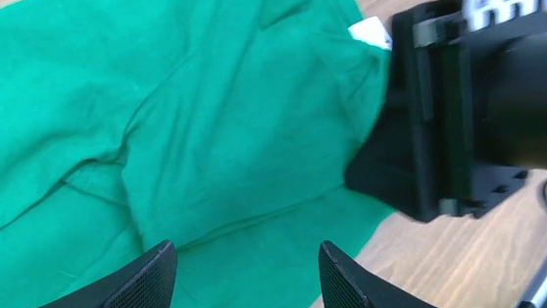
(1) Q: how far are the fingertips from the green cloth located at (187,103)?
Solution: 11.5 cm.
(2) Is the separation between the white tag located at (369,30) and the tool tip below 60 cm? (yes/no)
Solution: Yes.
